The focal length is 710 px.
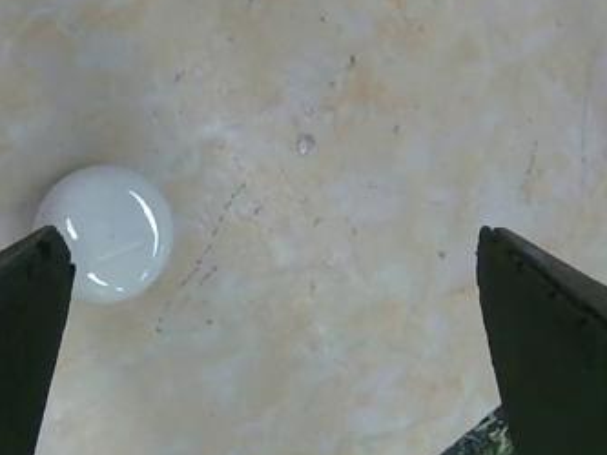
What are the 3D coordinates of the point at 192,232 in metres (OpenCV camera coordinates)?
(-0.044, 0.001, 0.283)

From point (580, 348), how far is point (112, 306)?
200 millimetres

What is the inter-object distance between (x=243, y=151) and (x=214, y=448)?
12.1cm

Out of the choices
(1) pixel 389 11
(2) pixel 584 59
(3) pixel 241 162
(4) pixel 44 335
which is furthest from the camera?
(2) pixel 584 59

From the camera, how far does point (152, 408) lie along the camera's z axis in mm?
281

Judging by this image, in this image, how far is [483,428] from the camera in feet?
1.217

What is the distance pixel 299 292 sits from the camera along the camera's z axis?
1.011ft

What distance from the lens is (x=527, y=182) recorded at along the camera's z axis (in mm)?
366

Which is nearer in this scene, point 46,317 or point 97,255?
point 46,317

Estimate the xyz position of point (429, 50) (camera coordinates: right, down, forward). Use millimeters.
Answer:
(59, -83, 330)

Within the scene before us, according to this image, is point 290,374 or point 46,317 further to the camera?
point 290,374

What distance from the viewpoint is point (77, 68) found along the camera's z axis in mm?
255

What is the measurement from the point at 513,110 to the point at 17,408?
297 mm

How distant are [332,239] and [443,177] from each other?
0.218ft

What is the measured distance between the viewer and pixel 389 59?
320 millimetres

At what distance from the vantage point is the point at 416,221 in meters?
0.335

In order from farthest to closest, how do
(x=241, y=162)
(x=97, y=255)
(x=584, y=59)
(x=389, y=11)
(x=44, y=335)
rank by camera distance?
(x=584, y=59) → (x=389, y=11) → (x=241, y=162) → (x=97, y=255) → (x=44, y=335)

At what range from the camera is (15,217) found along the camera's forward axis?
250 mm

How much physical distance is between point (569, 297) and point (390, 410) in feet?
0.774

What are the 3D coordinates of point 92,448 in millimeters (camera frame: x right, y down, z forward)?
(-79, 82, 272)

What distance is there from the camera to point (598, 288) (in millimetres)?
117

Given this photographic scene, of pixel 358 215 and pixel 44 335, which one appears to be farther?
pixel 358 215

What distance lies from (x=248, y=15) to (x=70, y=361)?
0.152 metres
